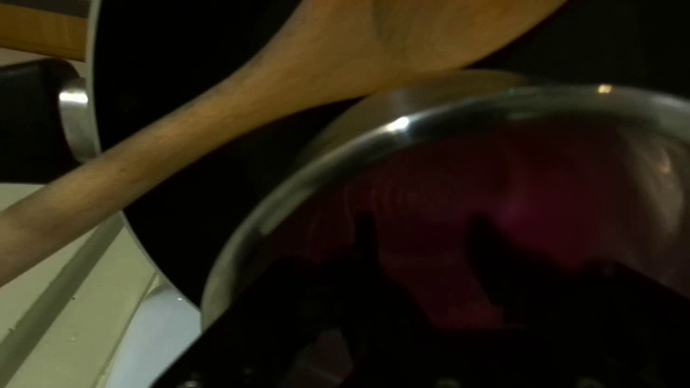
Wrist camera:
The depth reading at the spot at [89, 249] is 0.376 m.
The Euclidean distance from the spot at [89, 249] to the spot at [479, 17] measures 0.393 m.
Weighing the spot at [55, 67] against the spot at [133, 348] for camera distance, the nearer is the spot at [55, 67].
